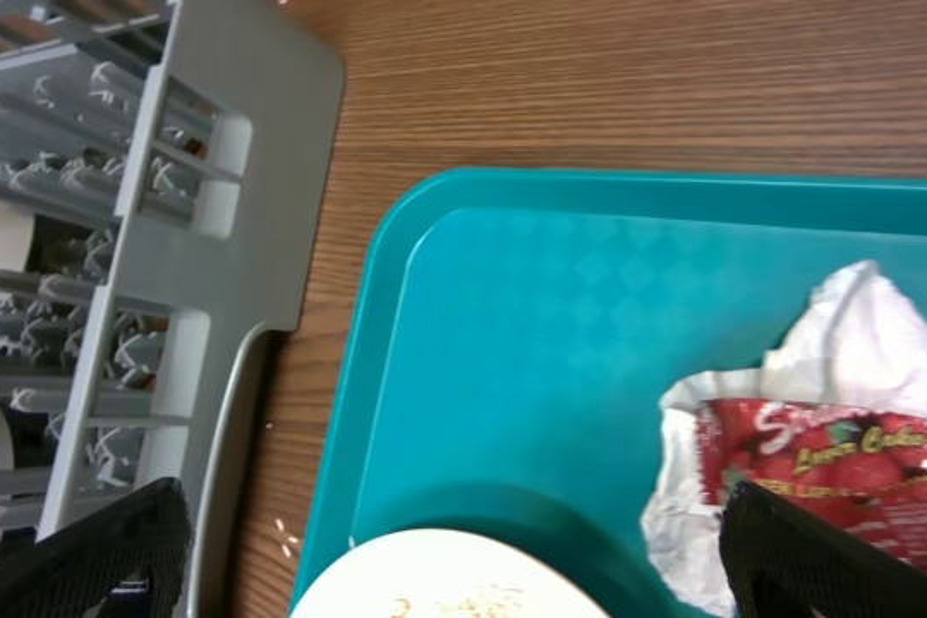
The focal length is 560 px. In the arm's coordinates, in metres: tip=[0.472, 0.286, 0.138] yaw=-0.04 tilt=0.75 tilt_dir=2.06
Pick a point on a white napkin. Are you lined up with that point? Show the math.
White napkin: pixel (857, 357)
Going straight down, the gripper lands at: (604, 460)
Error right in the image ≈ 0.083 m
Error up in the image ≈ 0.035 m
Image right, in the arm's axes = (cos(yaw), sin(yaw)) = (cos(-0.04), sin(-0.04)) = (0.999, -0.040)
Image up, in the arm's axes = (-sin(yaw), cos(yaw)) = (0.040, 0.999)
Move = error right × image right + error up × image up = 0.083 × (0.999, -0.040) + 0.035 × (0.040, 0.999) = (0.084, 0.032) m
Goal = tip + move = (0.472, 0.286) + (0.084, 0.032) = (0.556, 0.318) m
Length of the move = √(0.084² + 0.032²) = 0.090 m
Lined up (within 0.02 m)? 0.090 ≥ 0.02, so no
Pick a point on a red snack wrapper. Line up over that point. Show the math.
Red snack wrapper: pixel (895, 474)
Going straight down, the gripper lands at: (604, 460)
Error right in the image ≈ 0.087 m
Error up in the image ≈ 0.000 m
Image right, in the arm's axes = (cos(yaw), sin(yaw)) = (cos(-0.04), sin(-0.04)) = (0.999, -0.040)
Image up, in the arm's axes = (-sin(yaw), cos(yaw)) = (0.040, 0.999)
Move = error right × image right + error up × image up = 0.087 × (0.999, -0.040) + 0.000 × (0.040, 0.999) = (0.087, -0.003) m
Goal = tip + move = (0.472, 0.286) + (0.087, -0.003) = (0.559, 0.283) m
Length of the move = √(0.087² + (-0.003)²) = 0.087 m
Lined up before the move (within 0.02 m)? 0.087 ≥ 0.02, so no
